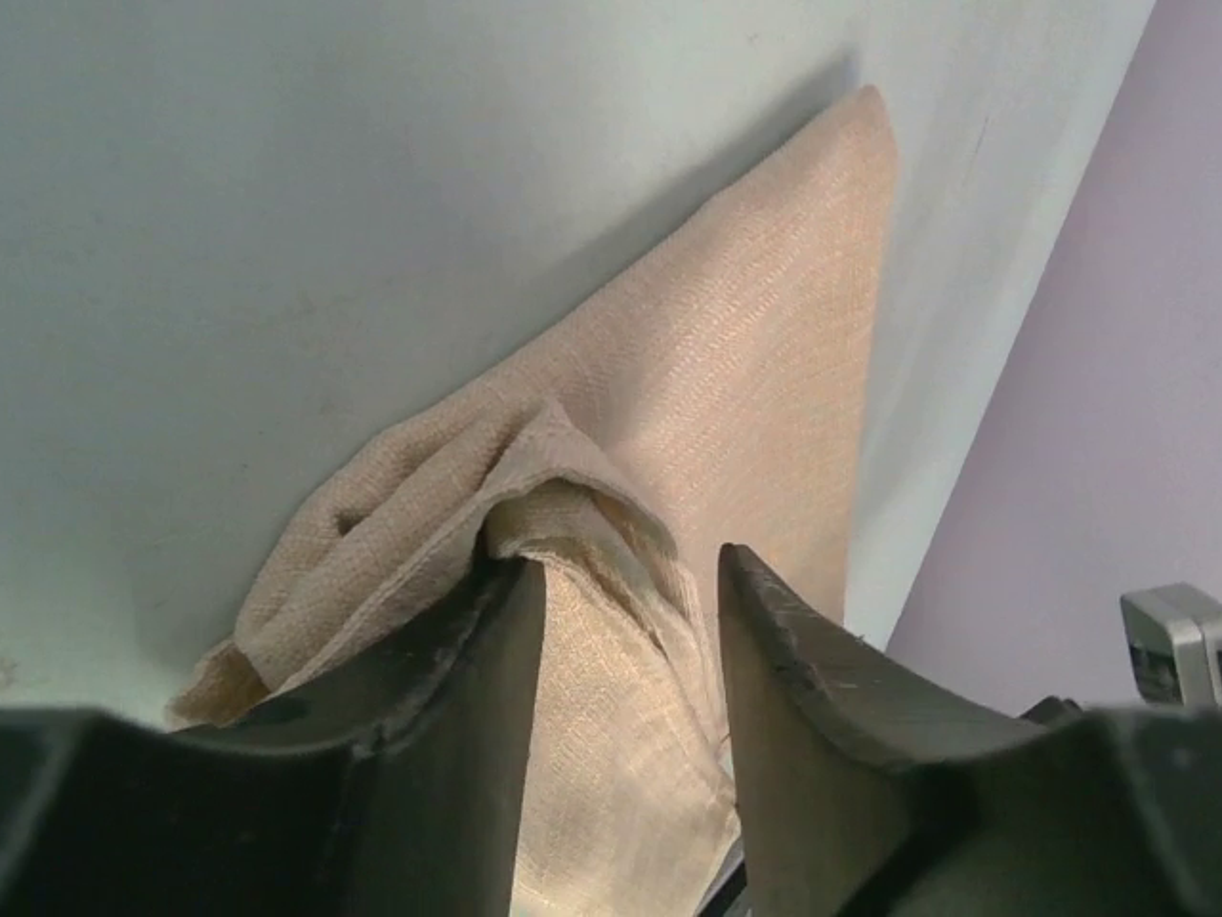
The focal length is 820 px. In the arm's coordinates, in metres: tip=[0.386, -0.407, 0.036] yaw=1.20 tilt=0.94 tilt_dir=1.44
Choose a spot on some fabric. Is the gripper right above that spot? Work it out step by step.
Fabric: at (646, 444)
Spot straight below the gripper: (571, 532)
Offset right in the picture: about 0.024 m
Offset up in the picture: about 0.006 m
Picture right, in the arm's axes = (cos(yaw), sin(yaw)) = (cos(1.20), sin(1.20)) = (0.362, 0.932)
Picture up, in the arm's axes = (-sin(yaw), cos(yaw)) = (-0.932, 0.362)
Move = offset right * picture right + offset up * picture up = 0.024 * (0.362, 0.932) + 0.006 * (-0.932, 0.362) = (0.003, 0.025) m
Target = tip + move = (0.386, -0.407) + (0.003, 0.025) = (0.389, -0.382) m
Distance to move = sqrt(0.003^2 + 0.025^2) = 0.025 m
Lined up (within 0.02 m)? 0.025 >= 0.02, so no
